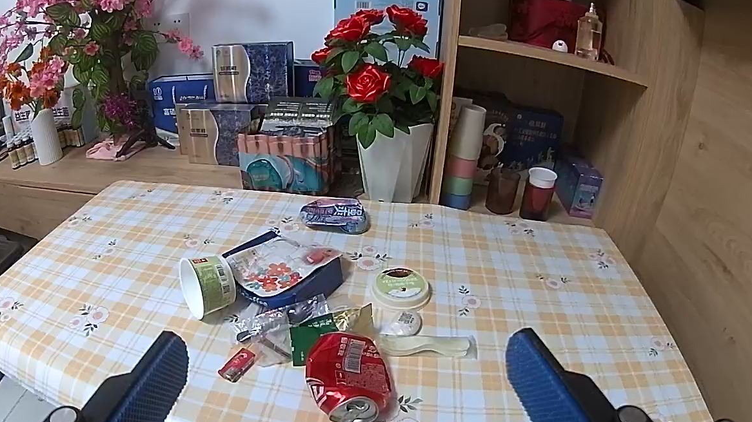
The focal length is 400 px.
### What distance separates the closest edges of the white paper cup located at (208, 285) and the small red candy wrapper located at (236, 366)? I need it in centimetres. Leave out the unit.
7

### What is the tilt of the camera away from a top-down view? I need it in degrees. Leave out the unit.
61

